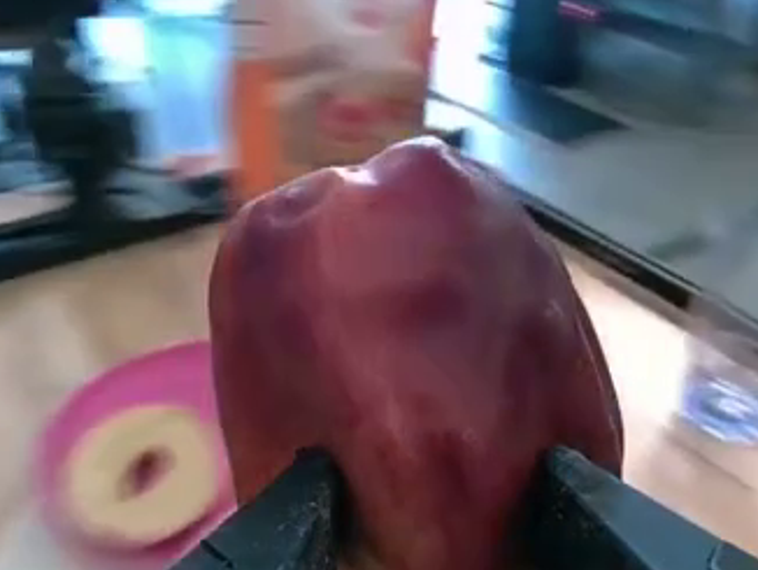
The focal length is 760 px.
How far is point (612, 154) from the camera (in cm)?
303.3
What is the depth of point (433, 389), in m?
0.099
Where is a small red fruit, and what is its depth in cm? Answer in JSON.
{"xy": [412, 387], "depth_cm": 9.8}
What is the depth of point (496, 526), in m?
0.103
